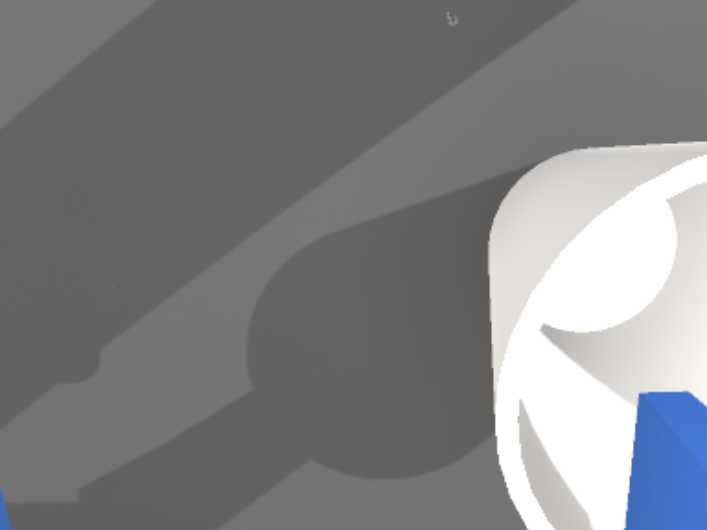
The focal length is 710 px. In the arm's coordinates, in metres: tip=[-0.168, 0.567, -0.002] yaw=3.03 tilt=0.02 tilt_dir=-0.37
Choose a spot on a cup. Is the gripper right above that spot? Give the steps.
Cup: pixel (674, 317)
Going straight down, the gripper lands at: (354, 284)
Gap right in the picture ≈ 0.078 m
Gap up in the picture ≈ -0.004 m
Picture right, in the arm's axes = (cos(yaw), sin(yaw)) = (cos(3.03), sin(3.03)) = (-0.994, 0.111)
Picture up, in the arm's axes = (-sin(yaw), cos(yaw)) = (-0.111, -0.994)
Move = gap right * picture right + gap up * picture up = 0.078 * (-0.994, 0.111) + (-0.004) * (-0.111, -0.994) = (-0.077, 0.013) m
New position = tip + move = (-0.168, 0.567) + (-0.077, 0.013) = (-0.245, 0.580) m
Length of the move = sqrt((-0.077)^2 + 0.013^2) = 0.078 m
Lined up (within 0.02 m)? 0.078 >= 0.02, so no
